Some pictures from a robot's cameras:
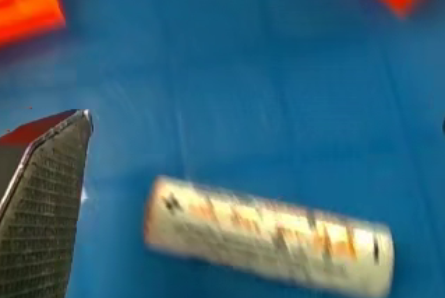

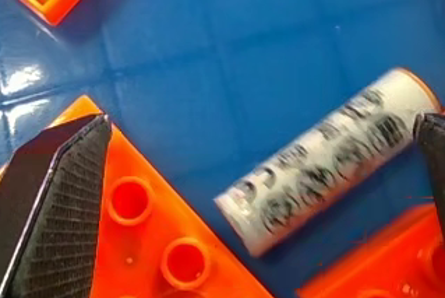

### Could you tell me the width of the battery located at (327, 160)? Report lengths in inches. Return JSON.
{"result_in": 0.6}

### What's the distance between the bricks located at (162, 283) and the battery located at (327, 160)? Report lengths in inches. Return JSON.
{"result_in": 1.6}

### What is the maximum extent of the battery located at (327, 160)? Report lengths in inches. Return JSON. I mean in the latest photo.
{"result_in": 2.0}

